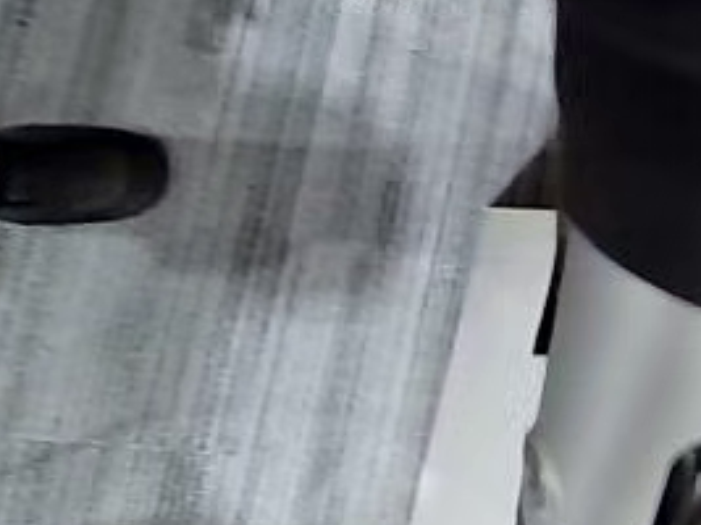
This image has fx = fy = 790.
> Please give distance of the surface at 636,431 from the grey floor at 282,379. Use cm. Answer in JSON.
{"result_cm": 57.3}
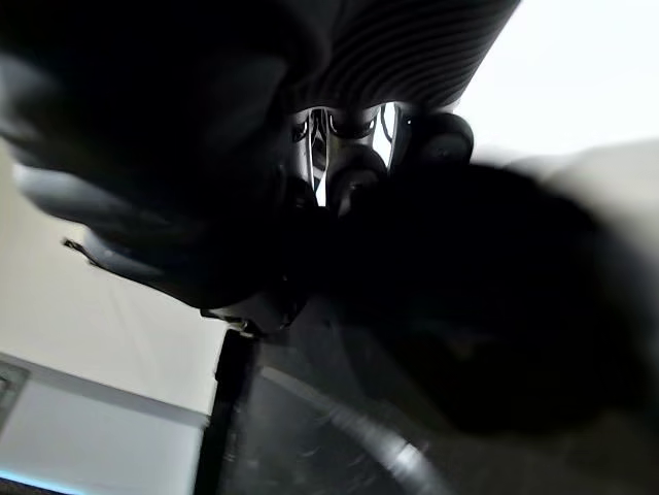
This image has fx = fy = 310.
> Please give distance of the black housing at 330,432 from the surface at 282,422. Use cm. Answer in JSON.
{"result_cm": 2.2}
